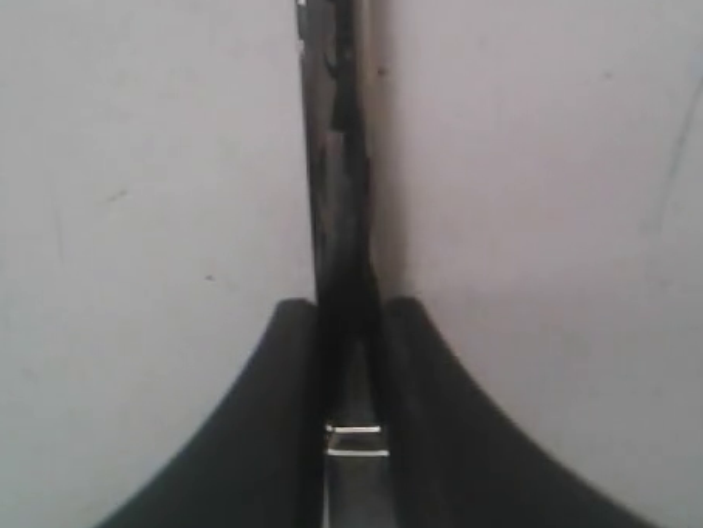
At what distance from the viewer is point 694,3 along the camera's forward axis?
0.125 meters

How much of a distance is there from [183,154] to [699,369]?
0.102m

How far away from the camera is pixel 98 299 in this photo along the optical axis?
144 mm

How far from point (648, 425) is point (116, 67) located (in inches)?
4.61

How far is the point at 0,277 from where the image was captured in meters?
0.142

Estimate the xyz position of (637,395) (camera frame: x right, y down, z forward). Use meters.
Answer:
(0.053, 0.024, 0.147)

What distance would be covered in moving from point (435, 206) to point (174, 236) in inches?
1.90

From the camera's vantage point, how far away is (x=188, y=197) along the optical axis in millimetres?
138

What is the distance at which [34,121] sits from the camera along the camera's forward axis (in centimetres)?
13.2

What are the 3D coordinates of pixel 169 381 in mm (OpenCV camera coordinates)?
(-35, 23, 149)

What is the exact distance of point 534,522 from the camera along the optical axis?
74mm

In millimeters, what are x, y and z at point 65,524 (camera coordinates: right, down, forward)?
(-58, 52, 159)

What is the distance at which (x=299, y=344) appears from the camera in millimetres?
112

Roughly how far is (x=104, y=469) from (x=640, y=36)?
129 millimetres

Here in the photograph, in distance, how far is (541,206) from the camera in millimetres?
138

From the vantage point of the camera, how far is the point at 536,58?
0.130 meters

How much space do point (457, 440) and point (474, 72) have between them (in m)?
0.068

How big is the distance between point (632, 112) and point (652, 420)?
5.8 cm
